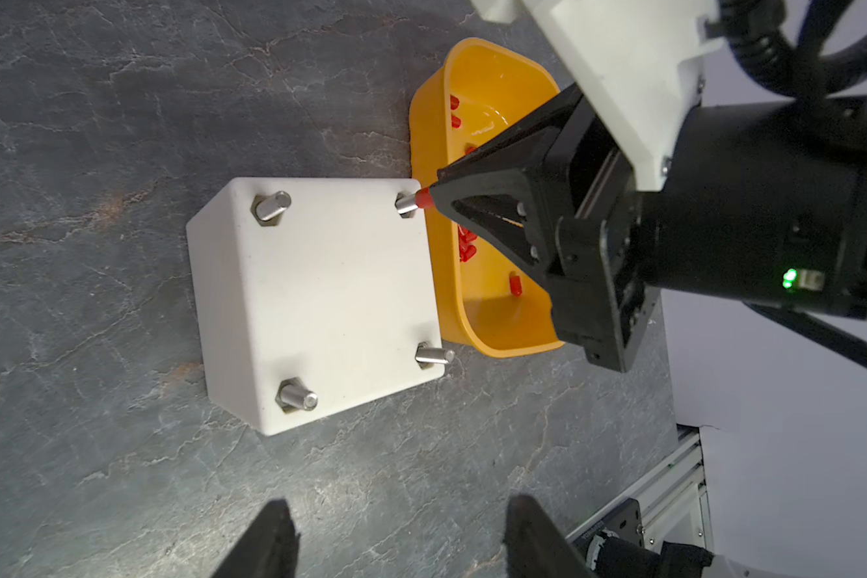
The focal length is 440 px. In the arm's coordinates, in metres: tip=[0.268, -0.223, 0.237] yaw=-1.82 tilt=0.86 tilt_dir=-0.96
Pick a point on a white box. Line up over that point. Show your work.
White box: at (315, 288)
Where the gripper would land: (178, 409)
Offset right in the picture ≈ 0.034 m
Offset up in the picture ≈ 0.061 m
Picture right, in the arm's axes = (cos(yaw), sin(yaw)) = (cos(-1.82), sin(-1.82)) = (-0.247, -0.969)
Picture up, in the arm's axes = (-sin(yaw), cos(yaw)) = (0.969, -0.247)
Move = offset right × picture right + offset up × picture up = 0.034 × (-0.247, -0.969) + 0.061 × (0.969, -0.247) = (0.051, -0.048) m
Target = tip + move = (0.268, -0.223) + (0.051, -0.048) = (0.319, -0.271) m
Distance to move = √(0.051² + (-0.048)²) = 0.070 m
Lined up before the move (within 0.02 m)? 0.070 ≥ 0.02, so no
